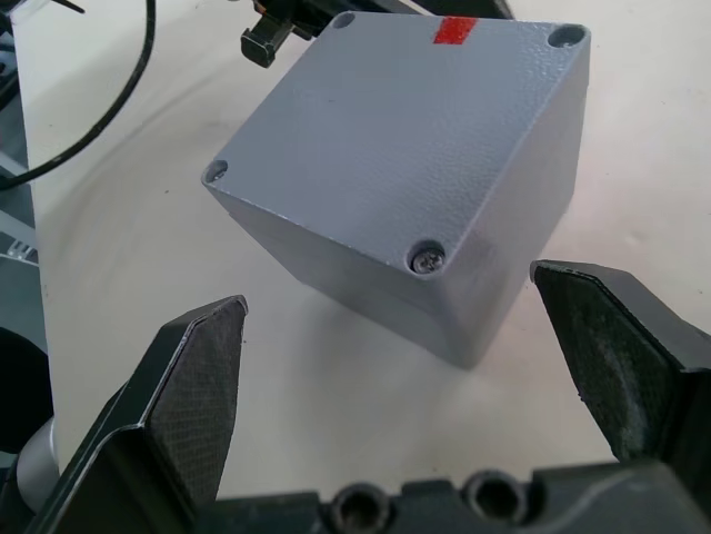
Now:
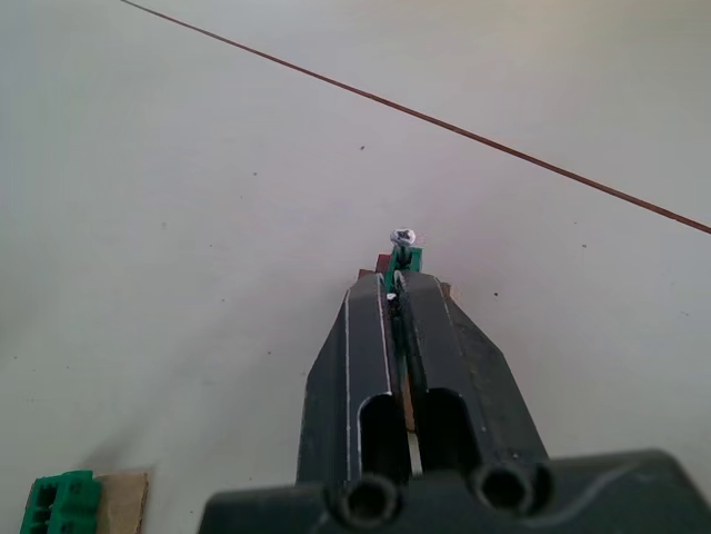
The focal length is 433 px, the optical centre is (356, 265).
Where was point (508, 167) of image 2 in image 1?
out of view
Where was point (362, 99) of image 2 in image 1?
out of view
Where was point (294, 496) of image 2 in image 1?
on the gripper
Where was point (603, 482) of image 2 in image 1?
on the gripper
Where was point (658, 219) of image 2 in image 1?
out of view
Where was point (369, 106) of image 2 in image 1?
out of view
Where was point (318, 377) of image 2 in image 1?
on the gripper
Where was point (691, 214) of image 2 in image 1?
out of view
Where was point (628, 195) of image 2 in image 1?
out of view
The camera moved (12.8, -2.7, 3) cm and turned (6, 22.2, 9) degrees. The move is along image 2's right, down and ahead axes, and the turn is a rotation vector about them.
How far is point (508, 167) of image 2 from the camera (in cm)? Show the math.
Match in image 1: out of view, so can't triangulate
Estimated depth ~ 18.3 cm
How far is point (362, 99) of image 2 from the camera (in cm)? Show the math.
Match in image 1: out of view, so can't triangulate
Estimated depth ~ 21.8 cm
